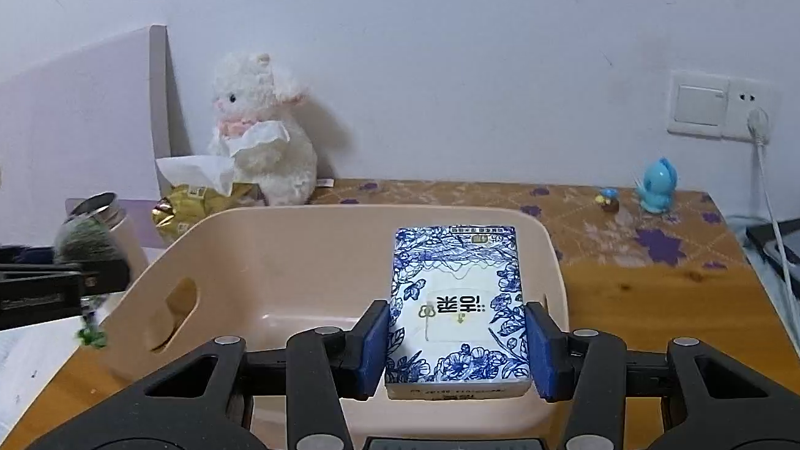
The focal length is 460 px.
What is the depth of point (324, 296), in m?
0.399
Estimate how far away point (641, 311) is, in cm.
40.0
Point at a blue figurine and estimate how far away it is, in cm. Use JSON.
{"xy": [660, 182], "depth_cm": 53.4}
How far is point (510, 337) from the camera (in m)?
0.127
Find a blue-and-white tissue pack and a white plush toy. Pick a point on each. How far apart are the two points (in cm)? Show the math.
Blue-and-white tissue pack: at (455, 303), depth ≈ 13.5 cm
White plush toy: at (254, 97), depth ≈ 53.7 cm
Offset across the image ≈ 31.6 cm
Depth offset = 53.7 − 13.5 = 40.2 cm
Straight-line distance = √(offset across the image² + depth offset²) = √(31.6² + 40.2²) = 51.1 cm
